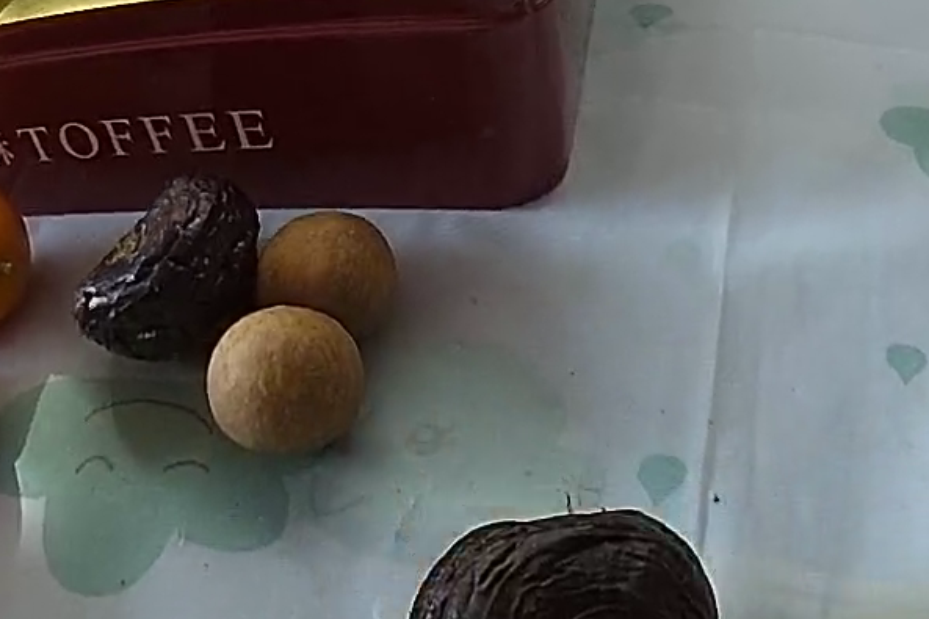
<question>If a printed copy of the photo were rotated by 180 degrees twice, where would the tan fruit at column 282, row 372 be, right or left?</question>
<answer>left</answer>
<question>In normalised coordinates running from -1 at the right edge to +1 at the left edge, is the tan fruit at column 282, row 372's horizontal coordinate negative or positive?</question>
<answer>positive</answer>
